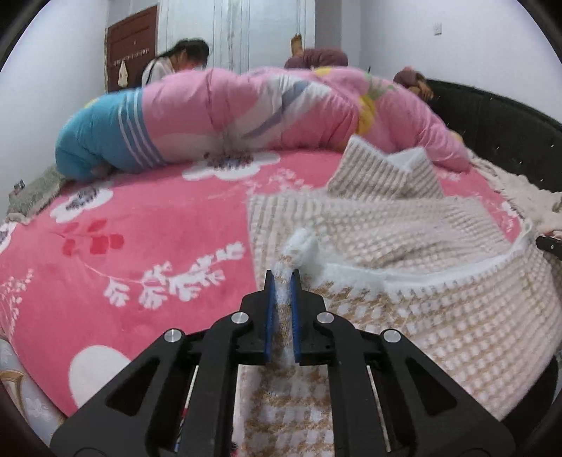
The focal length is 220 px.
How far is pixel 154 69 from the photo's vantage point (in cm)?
74.9

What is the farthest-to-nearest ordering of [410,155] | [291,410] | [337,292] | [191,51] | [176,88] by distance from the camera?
[191,51], [176,88], [410,155], [337,292], [291,410]

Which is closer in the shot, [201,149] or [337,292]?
[337,292]

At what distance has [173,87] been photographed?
41.5cm

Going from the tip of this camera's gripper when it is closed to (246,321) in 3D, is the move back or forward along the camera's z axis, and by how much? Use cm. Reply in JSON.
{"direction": "back", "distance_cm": 5.3}

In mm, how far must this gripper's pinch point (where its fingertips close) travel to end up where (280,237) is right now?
110

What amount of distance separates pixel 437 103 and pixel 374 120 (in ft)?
2.60

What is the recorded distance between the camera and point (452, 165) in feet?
1.80

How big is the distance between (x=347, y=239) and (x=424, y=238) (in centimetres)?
10.5

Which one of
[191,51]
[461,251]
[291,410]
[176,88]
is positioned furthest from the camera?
[191,51]

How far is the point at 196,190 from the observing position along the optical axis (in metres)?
0.41

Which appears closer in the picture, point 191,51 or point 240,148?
point 240,148

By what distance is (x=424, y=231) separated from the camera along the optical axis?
0.780 ft

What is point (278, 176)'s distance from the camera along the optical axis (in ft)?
1.48

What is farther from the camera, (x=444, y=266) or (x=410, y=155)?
(x=410, y=155)

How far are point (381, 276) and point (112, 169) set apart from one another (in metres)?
0.77

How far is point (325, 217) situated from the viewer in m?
0.26

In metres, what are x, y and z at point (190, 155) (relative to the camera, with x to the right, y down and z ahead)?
(-0.250, -0.192, 0.540)

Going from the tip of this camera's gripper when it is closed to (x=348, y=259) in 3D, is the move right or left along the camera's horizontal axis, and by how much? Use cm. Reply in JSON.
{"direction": "right", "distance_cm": 6.7}

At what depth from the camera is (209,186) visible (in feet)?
1.38

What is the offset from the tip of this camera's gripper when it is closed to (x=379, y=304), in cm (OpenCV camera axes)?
(8.9, 3.7, 4.3)

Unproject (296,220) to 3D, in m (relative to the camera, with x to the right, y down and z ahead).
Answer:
(0.018, -0.006, 0.256)

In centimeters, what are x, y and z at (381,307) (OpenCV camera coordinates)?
(9.0, 7.4, 17.1)

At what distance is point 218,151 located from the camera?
1.871 ft

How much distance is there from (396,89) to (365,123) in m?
0.19

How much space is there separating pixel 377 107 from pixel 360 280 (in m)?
0.57

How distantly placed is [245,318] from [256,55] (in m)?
2.31
